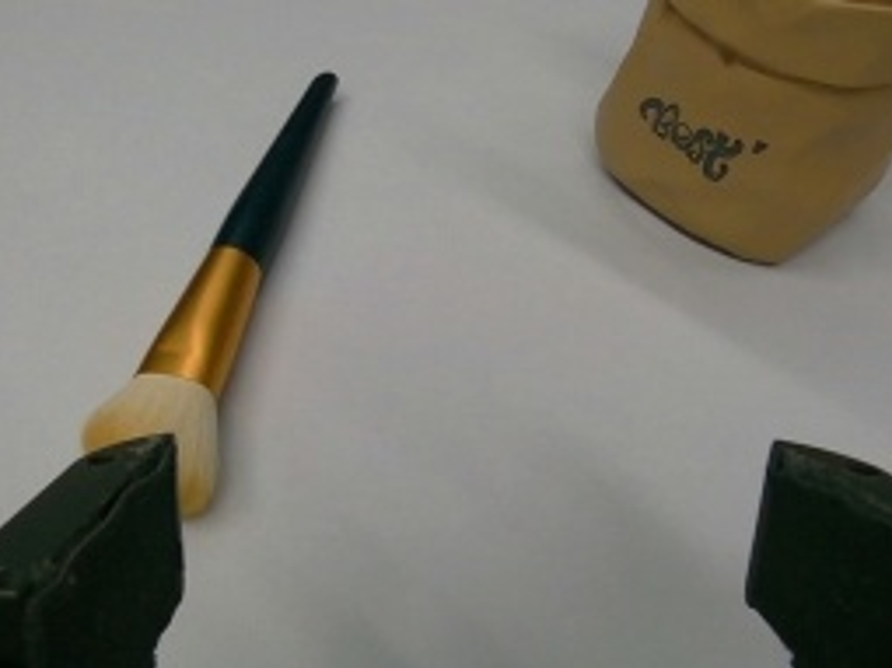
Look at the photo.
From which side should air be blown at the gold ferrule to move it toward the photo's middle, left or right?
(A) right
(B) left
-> B
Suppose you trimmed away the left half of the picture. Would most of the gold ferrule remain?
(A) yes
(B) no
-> B
